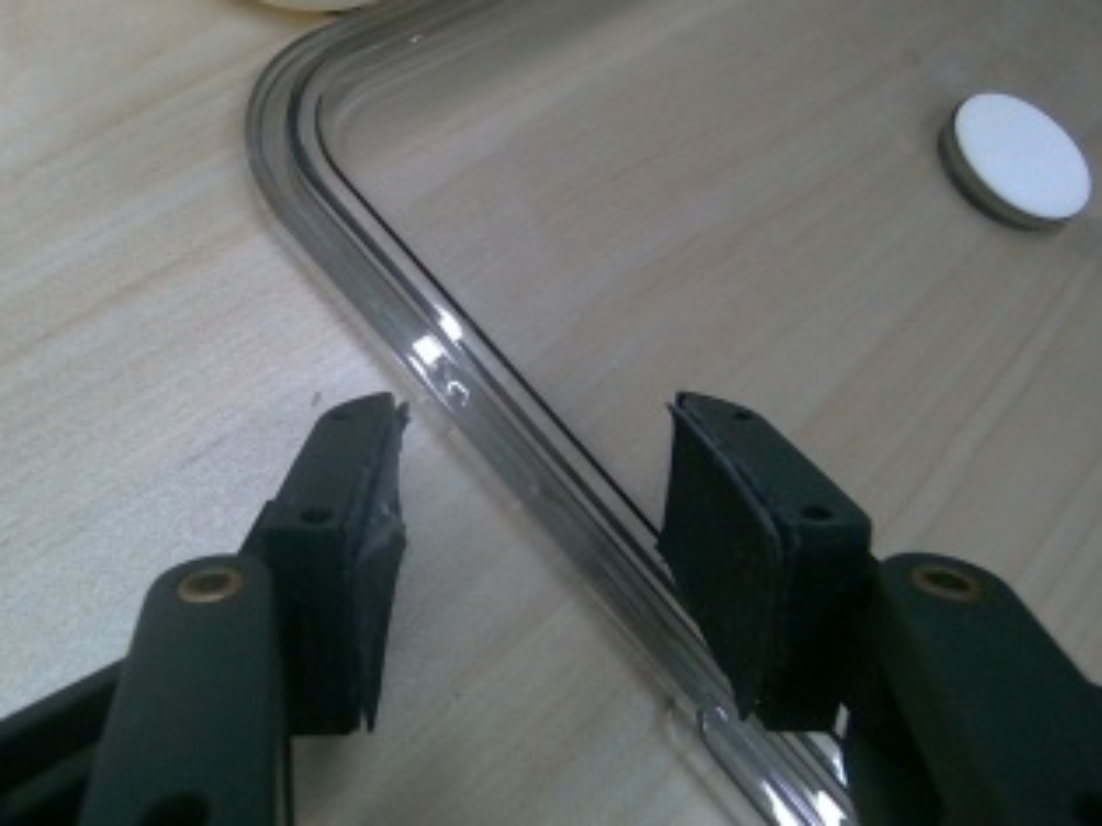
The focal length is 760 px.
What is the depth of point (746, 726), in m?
0.12
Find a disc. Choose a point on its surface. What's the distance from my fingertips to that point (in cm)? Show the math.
Where the fingertips would meet: at (526, 456), depth ≈ 11.4 cm
Disc: at (1019, 155), depth ≈ 17.7 cm
Ahead = object depth - fingertip depth = 17.7 - 11.4 = 6.3 cm
Right of the fingertips ≈ 12.1 cm
Down from the fingertips ≈ -6.6 cm
Distance = √(ahead² + right² + down²) = √(6.3² + 12.1² + (-6.6)²) = 15.2 cm
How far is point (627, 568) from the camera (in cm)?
12.0
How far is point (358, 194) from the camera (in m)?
0.13
